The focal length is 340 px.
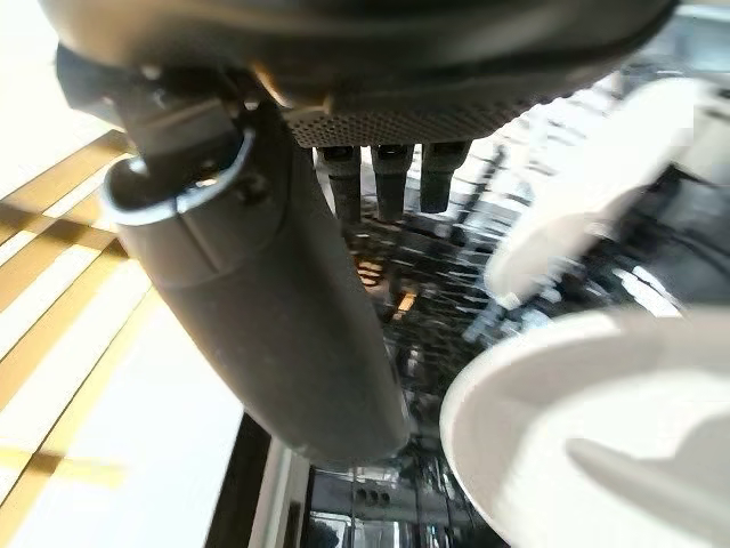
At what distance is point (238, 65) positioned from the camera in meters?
0.048

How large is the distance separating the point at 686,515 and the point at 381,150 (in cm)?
25.8

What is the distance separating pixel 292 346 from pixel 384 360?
30 millimetres

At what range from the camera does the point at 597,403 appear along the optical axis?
196mm

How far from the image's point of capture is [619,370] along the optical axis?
17.8cm

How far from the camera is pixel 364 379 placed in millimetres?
80

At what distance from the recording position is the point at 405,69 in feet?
0.177

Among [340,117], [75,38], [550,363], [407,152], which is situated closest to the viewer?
[75,38]

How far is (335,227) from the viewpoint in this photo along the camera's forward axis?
2.78 inches

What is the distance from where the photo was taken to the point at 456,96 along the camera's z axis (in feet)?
0.199

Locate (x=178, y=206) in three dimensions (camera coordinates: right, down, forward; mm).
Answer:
(-28, -12, 53)

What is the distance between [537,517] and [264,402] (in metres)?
0.237

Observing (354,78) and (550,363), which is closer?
(354,78)

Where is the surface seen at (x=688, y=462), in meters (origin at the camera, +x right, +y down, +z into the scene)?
(0.173, 0.096, 0.184)

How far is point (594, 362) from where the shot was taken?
0.578 feet

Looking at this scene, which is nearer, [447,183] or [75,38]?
[75,38]
